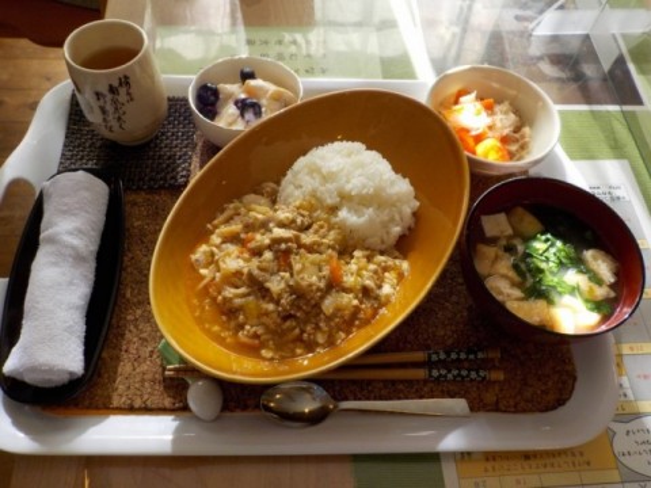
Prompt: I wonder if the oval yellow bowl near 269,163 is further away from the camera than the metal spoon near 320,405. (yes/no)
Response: yes

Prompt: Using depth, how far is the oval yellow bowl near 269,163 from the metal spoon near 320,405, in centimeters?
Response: 18.7 cm

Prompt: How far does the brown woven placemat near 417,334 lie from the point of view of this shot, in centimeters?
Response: 49.2 cm

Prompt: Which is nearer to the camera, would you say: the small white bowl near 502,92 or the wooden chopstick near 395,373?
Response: the wooden chopstick

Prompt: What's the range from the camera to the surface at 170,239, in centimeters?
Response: 48.3 cm

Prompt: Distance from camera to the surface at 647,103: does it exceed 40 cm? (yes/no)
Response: yes

